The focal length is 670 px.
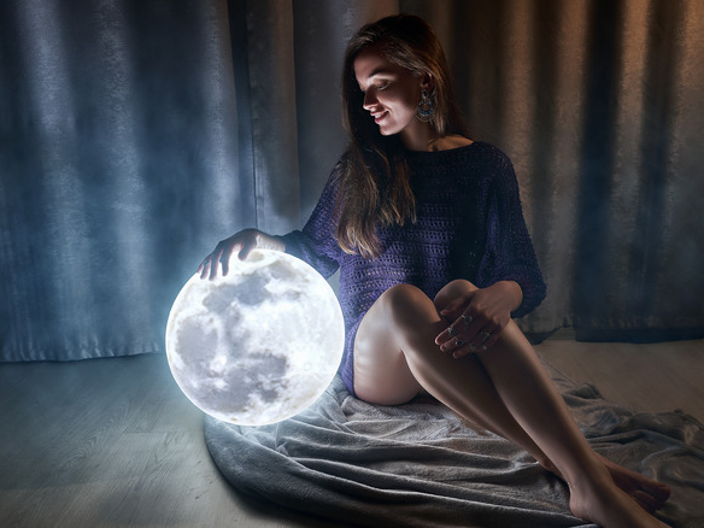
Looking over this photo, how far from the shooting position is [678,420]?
5.78 feet

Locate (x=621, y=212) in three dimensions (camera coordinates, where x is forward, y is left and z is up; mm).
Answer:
(2436, -991, 188)

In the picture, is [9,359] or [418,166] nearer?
[418,166]

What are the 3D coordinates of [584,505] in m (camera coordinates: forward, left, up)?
(1.34, -0.47, -0.49)

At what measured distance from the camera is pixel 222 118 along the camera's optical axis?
7.41 feet

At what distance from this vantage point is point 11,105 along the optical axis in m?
2.25

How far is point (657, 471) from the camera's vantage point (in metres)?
1.54

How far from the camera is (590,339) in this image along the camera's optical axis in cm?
256

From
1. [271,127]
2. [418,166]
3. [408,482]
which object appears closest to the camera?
[408,482]

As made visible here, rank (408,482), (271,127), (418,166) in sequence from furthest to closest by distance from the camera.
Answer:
(271,127) > (418,166) > (408,482)

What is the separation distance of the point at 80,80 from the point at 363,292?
3.97 feet

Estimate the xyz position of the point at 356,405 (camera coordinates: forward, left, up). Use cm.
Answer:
(191, -1, -40)

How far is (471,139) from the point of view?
1.87 m

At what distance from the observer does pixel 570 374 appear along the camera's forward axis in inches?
87.7

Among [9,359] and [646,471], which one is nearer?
[646,471]

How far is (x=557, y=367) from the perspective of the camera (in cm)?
229

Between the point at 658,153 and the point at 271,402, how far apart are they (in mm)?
1724

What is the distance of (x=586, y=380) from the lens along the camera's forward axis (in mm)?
2179

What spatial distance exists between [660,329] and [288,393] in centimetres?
168

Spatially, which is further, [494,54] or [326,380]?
[494,54]

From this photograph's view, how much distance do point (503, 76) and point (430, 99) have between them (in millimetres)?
677

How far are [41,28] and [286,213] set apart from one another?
975 millimetres

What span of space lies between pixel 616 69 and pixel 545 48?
0.26 m
